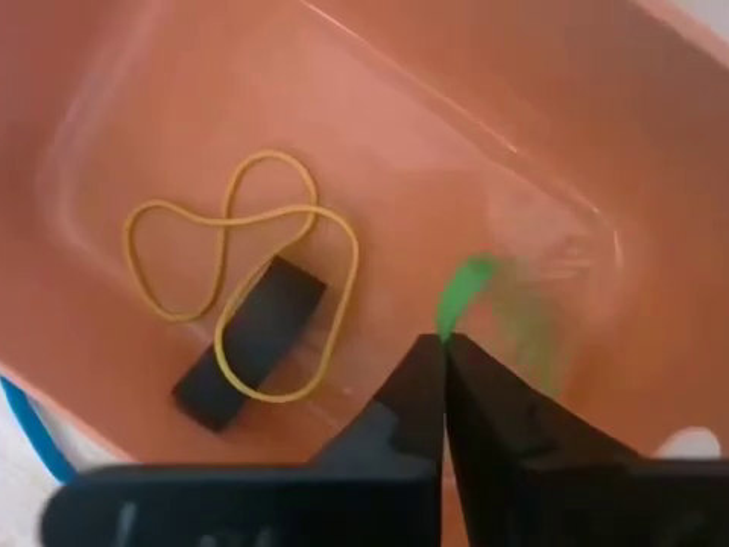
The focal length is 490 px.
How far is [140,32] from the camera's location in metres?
0.16

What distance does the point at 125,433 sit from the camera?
132mm

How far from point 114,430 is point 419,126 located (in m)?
0.12

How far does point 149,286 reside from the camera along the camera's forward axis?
0.565ft

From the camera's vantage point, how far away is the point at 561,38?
8.9 cm

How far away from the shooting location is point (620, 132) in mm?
105

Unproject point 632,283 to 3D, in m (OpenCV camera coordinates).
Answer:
(0.078, 0.003, 0.139)

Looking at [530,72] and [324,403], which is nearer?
[530,72]

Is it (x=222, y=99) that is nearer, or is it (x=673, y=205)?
(x=673, y=205)

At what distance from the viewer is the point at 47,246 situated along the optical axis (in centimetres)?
16.8

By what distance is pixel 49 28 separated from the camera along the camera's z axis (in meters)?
0.14

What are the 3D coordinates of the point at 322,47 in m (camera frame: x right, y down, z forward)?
(-0.012, -0.068, 0.150)

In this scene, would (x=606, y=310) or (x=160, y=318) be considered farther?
(x=160, y=318)

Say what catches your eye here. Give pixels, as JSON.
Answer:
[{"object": "yellow rubber band", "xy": [217, 243]}, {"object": "green rubber band", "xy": [470, 289]}]

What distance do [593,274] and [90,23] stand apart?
0.17 m

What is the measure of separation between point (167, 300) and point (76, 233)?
3.8 centimetres

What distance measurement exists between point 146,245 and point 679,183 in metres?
0.16

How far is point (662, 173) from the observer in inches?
4.16
